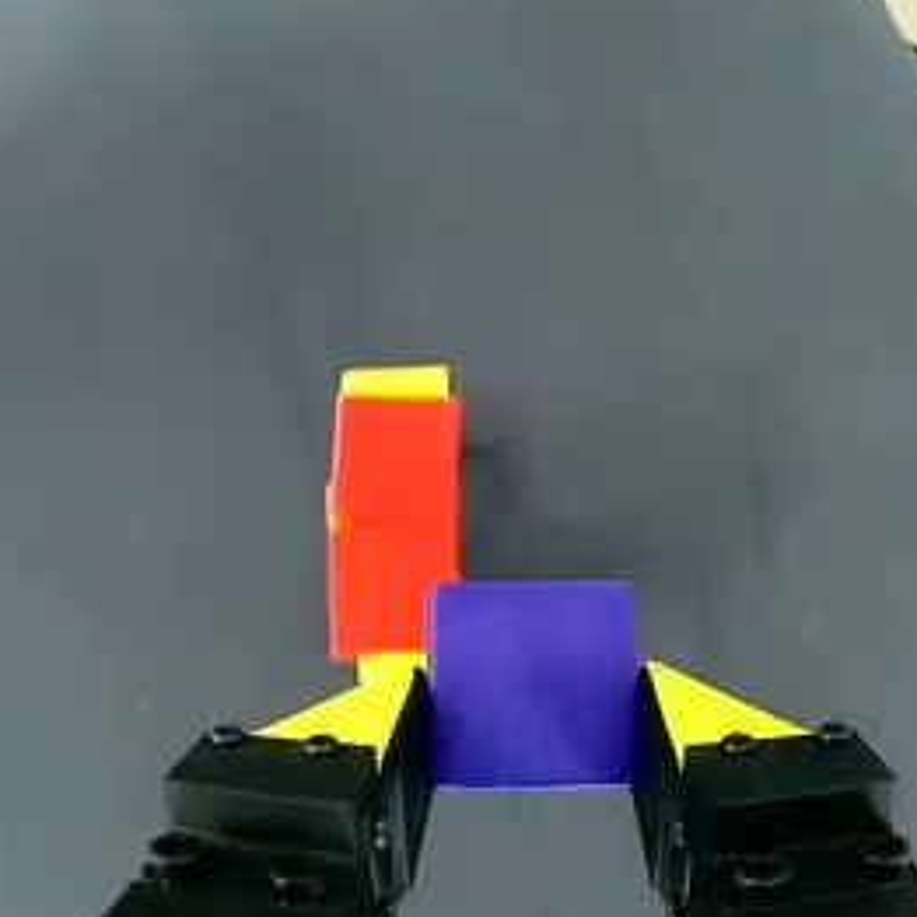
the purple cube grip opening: 35 millimetres
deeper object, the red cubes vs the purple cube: The red cubes
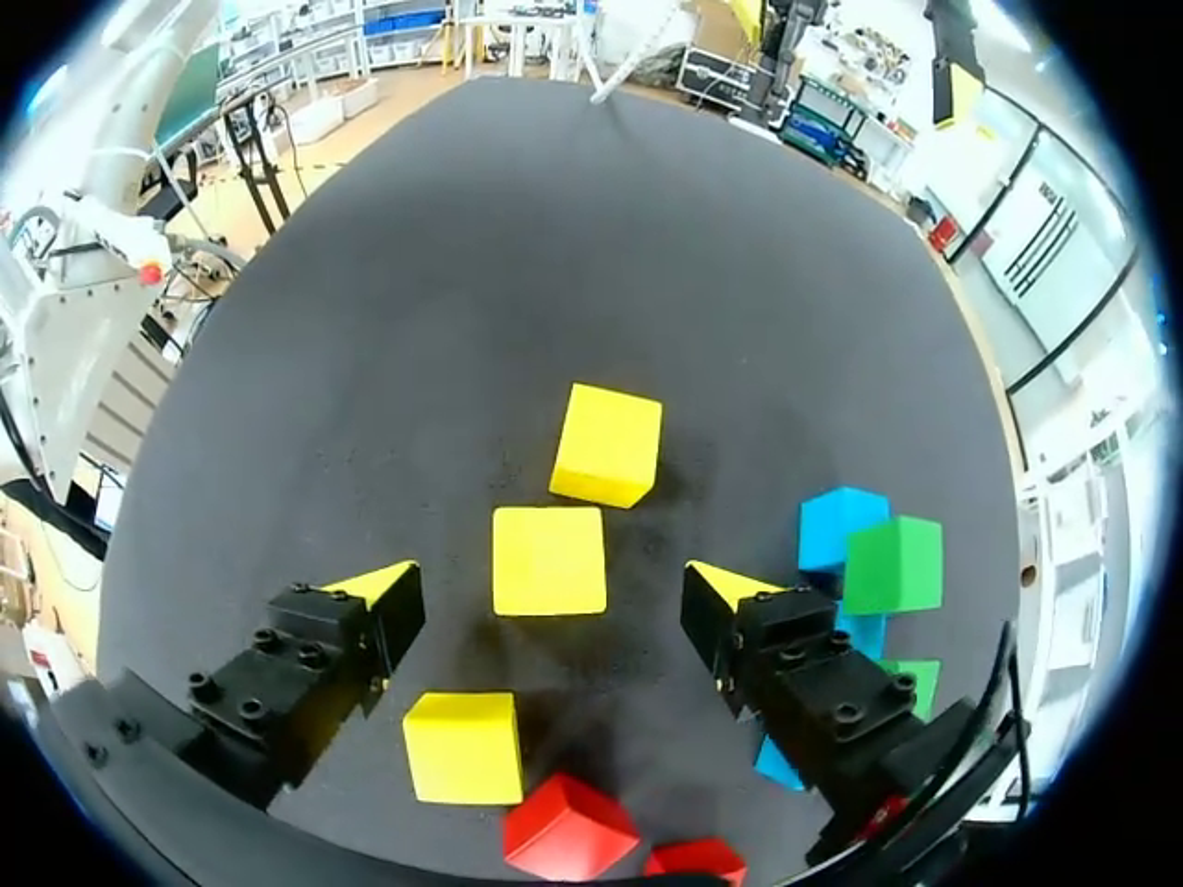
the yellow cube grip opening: 30 millimetres
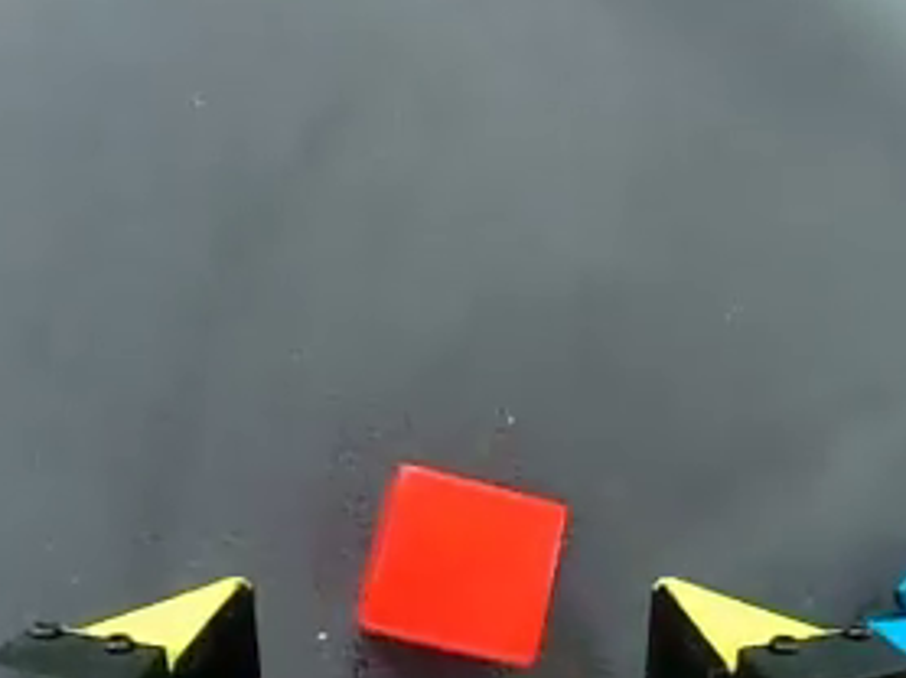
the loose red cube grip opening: 31 millimetres
